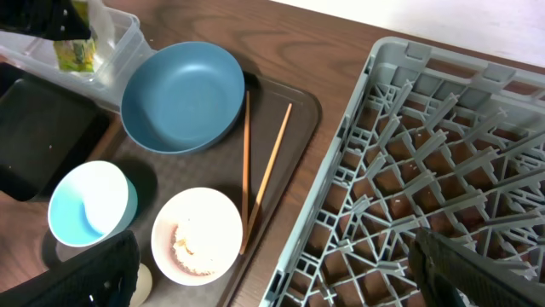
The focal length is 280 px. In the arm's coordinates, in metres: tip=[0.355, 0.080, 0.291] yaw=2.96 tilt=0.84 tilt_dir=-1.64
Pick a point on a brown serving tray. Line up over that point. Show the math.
Brown serving tray: at (163, 174)
Spot straight below the gripper: (298, 265)
Offset right in the image ≈ -0.208 m
Offset up in the image ≈ 0.132 m
Image right, in the arm's axes = (cos(yaw), sin(yaw)) = (cos(2.96), sin(2.96)) = (-0.984, 0.181)
Image up, in the arm's axes = (-sin(yaw), cos(yaw)) = (-0.181, -0.984)
Move = offset right × image right + offset up × image up = -0.208 × (-0.984, 0.181) + 0.132 × (-0.181, -0.984) = (0.181, -0.168) m
Goal = tip + move = (0.355, 0.080) + (0.181, -0.168) = (0.536, -0.088) m
Length of the move = √(0.181² + (-0.168)²) = 0.247 m
Lined up before moving (within 0.02 m)? 0.247 ≥ 0.02, so no
